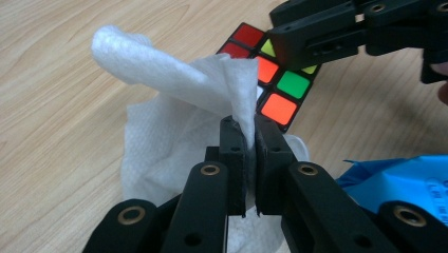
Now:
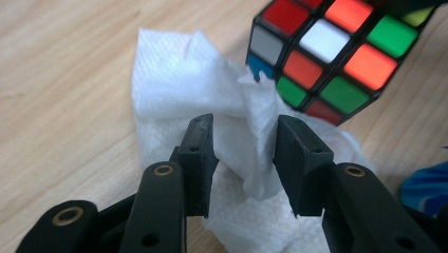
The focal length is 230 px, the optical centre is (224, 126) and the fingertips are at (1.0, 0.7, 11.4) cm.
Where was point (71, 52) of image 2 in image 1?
[50, 101]
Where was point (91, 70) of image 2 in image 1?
[69, 116]
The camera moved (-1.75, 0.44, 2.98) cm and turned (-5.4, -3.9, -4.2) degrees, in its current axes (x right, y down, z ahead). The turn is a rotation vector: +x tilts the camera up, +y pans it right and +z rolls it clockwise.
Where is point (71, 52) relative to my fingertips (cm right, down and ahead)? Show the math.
Same point in image 1: (50, 101)
Lens distortion: small
Without the rotation = (50, 101) rotated by (5.4, 3.9, 4.2) degrees = (74, 69)
Parallax in y = 69 - 52 = 17 px
Pixels from centre = 69 - 126 = -57 px
Depth = (focal length * move down - pixels from centre * move ahead) / parallax = (230 * 0.44 - (-57) * 2.98) / 17 = (101.2 - (-169.86)) / 17 = 271.06 / 17 = 15.9 cm
Right of the camera = (x - centre x) * depth / focal length = (71 - 224) * 15.9 / 230 = -10.6 cm
Down from the camera = (y - centre y) * depth / focal length = (52 - 126) * 15.9 / 230 = -5.1 cm
Offset = (right, down, depth) - fingertips = (-10.6, -5.1, 15.9) - (1.0, 0.7, 11.4) = (-11.6, -5.8, 4.5) cm
Between the fingers? no
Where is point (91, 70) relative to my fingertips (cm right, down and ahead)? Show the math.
Same point in image 1: (69, 116)
Lens distortion: small
Without the rotation = (69, 116) rotated by (5.4, 3.9, 4.2) degrees = (91, 85)
Parallax in y = 85 - 70 = 15 px
Pixels from centre = 85 - 126 = -41 px
Depth = (focal length * move down - pixels from centre * move ahead) / parallax = (230 * 0.44 - (-41) * 2.98) / 15 = (101.2 - (-122.18)) / 15 = 223.38 / 15 = 14.9 cm
Right of the camera = (x - centre x) * depth / focal length = (91 - 224) * 14.9 / 230 = -8.6 cm
Down from the camera = (y - centre y) * depth / focal length = (70 - 126) * 14.9 / 230 = -3.6 cm
Offset = (right, down, depth) - fingertips = (-8.6, -3.6, 14.9) - (1.0, 0.7, 11.4) = (-9.6, -4.3, 3.5) cm
Between the fingers? no
